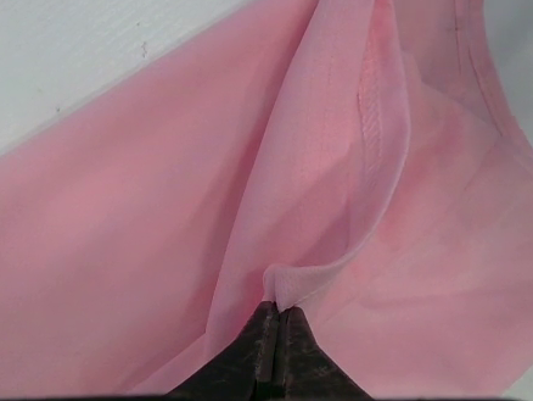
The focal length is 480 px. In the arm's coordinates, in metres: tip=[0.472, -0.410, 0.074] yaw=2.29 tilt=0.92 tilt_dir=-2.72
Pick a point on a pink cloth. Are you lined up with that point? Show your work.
Pink cloth: at (325, 155)
Spot straight below the gripper: (249, 297)
Error right in the image ≈ 0.025 m
Error up in the image ≈ 0.055 m
Image right, in the arm's axes = (cos(yaw), sin(yaw)) = (cos(2.29), sin(2.29)) = (-0.659, 0.752)
Image up, in the arm's axes = (-sin(yaw), cos(yaw)) = (-0.752, -0.659)
Move = error right · image right + error up · image up = 0.025 · (-0.659, 0.752) + 0.055 · (-0.752, -0.659) = (-0.058, -0.017) m
Target = tip + move = (0.472, -0.410) + (-0.058, -0.017) = (0.414, -0.427) m
Distance to move = √((-0.058)² + (-0.017)²) = 0.060 m
Lined up (within 0.02 m)? 0.060 ≥ 0.02, so no
